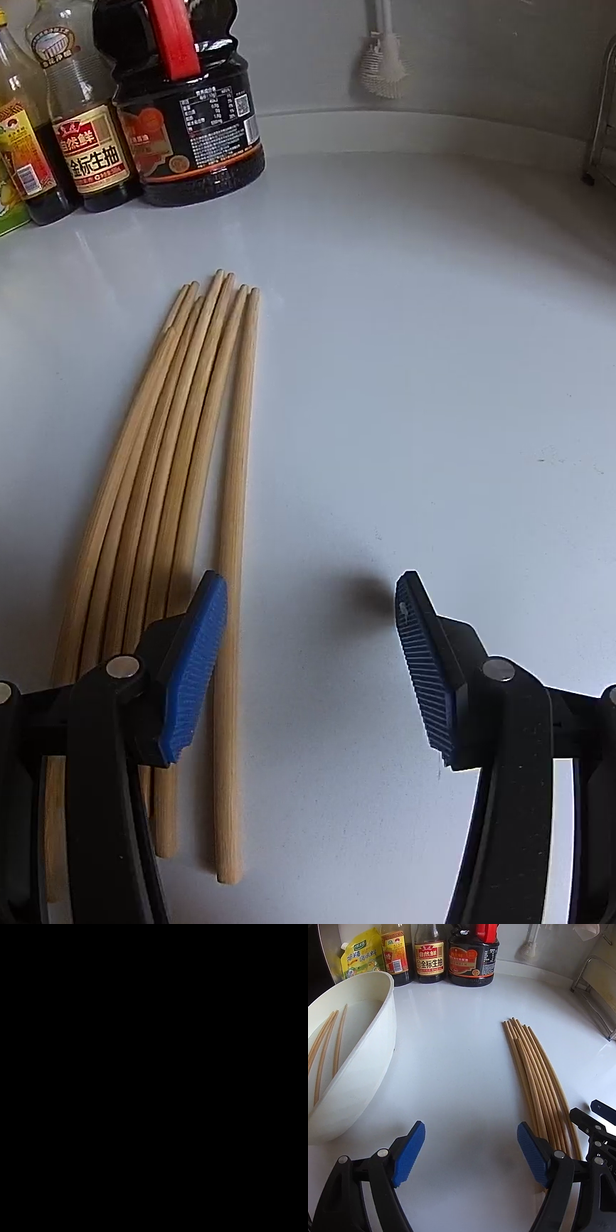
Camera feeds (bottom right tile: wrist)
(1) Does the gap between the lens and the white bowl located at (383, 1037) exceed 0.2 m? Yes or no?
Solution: no
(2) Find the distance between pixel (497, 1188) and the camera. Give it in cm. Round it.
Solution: About 12 cm.
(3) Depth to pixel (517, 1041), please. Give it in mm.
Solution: Somewhere near 196 mm.
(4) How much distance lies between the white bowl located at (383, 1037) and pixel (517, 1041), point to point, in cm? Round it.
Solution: Approximately 17 cm.
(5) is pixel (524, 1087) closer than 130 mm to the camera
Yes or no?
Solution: no
